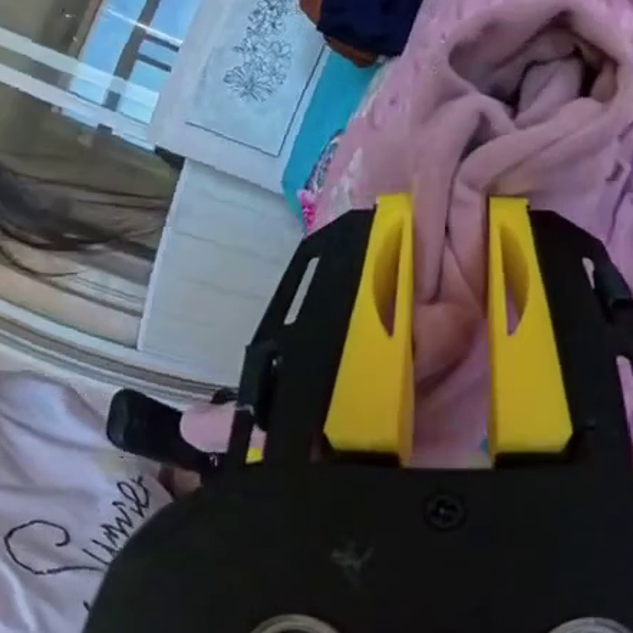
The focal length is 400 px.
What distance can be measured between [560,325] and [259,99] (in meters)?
1.220

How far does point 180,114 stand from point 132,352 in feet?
3.099

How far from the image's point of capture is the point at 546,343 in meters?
0.068

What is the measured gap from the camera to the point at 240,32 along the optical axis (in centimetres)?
100.2

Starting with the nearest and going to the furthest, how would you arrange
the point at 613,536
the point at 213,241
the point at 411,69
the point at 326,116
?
1. the point at 613,536
2. the point at 411,69
3. the point at 326,116
4. the point at 213,241

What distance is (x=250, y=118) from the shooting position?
1116 mm

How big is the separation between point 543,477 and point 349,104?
34.38 inches

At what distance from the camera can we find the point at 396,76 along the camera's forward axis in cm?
56.1

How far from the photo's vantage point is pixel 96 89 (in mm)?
1143

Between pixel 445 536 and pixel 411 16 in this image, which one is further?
pixel 411 16

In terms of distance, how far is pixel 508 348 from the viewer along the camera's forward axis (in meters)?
0.070

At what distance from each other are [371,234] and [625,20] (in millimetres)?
283

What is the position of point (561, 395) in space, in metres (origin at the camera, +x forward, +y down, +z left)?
(0.061, 0.016, -0.040)

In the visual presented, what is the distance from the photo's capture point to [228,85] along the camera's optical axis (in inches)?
42.09

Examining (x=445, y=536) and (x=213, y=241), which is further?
(x=213, y=241)

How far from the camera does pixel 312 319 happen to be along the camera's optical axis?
8.6cm

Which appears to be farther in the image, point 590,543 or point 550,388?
point 550,388

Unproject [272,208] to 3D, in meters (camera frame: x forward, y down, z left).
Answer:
(1.405, -0.366, 0.165)

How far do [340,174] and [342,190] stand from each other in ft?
0.157

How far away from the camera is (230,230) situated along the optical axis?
4.669 feet

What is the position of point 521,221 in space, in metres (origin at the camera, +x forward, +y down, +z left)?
(0.088, -0.022, -0.050)

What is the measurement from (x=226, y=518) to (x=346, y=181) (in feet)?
2.076

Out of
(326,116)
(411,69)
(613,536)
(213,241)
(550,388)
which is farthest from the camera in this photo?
(213,241)
